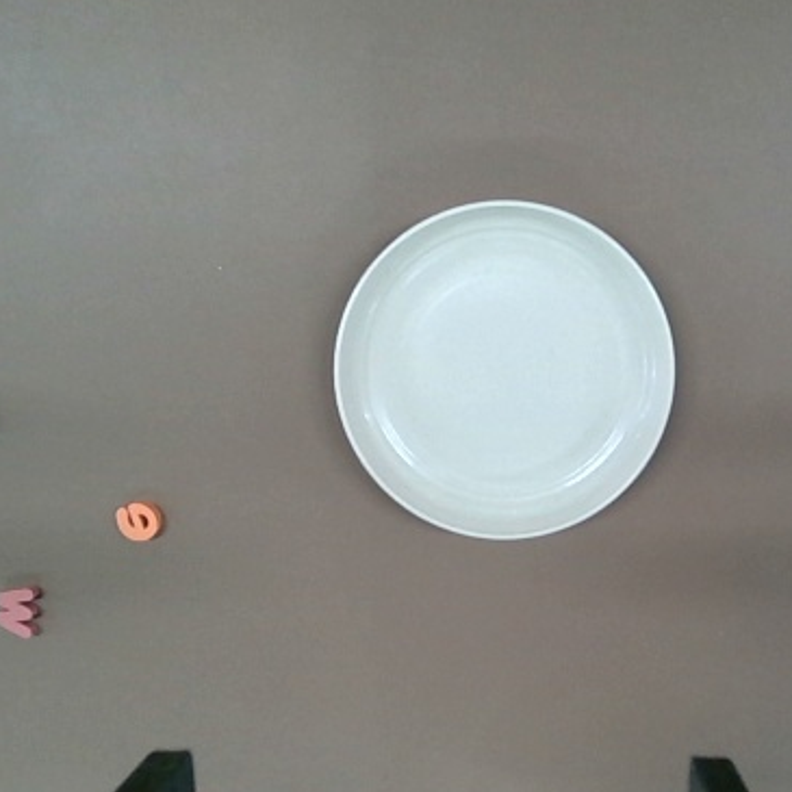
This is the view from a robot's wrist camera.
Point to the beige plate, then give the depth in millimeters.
504,369, 509 mm

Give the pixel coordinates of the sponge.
This photo doesn't show any sponge.

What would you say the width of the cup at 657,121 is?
I can't tell, because I don't see any cup.

